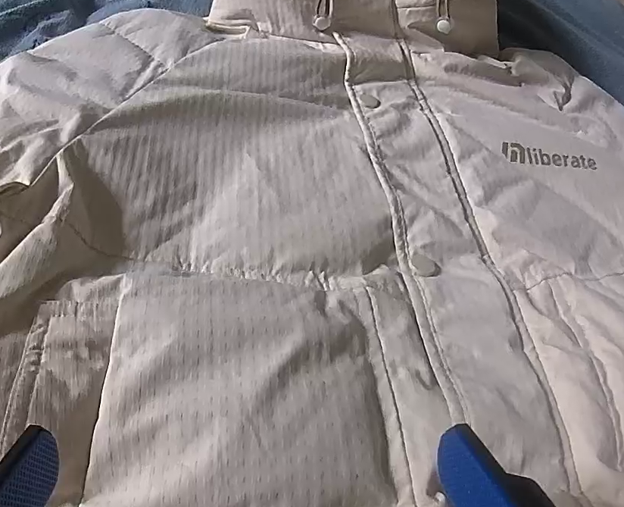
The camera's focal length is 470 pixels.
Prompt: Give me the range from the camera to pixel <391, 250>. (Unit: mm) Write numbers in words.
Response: two hundred forty-three millimetres

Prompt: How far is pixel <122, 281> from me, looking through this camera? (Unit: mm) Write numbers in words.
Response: one hundred eighty-eight millimetres

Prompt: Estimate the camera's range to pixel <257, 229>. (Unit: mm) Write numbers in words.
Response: two hundred thirty-six millimetres

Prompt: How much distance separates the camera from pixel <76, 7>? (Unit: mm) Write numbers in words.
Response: three hundred sixty-two millimetres

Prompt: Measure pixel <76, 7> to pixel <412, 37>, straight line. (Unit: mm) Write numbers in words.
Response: three hundred eight millimetres

